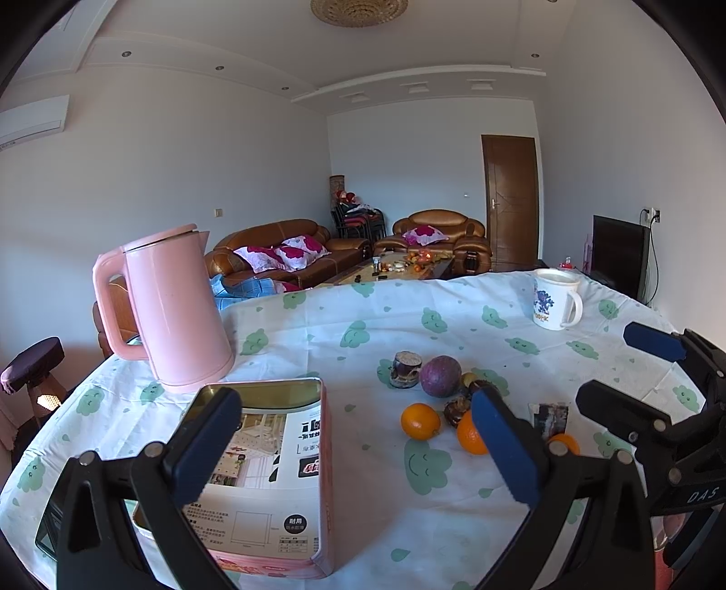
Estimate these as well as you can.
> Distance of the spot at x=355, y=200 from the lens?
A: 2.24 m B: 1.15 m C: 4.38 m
C
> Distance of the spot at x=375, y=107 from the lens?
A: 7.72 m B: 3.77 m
B
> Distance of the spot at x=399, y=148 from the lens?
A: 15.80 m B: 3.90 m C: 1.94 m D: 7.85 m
B
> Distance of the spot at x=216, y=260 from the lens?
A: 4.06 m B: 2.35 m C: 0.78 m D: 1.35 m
B
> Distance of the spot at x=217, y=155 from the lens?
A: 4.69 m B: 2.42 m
B
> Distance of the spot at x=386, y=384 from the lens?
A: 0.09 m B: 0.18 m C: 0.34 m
C
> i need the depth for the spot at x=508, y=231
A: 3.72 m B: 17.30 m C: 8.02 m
A
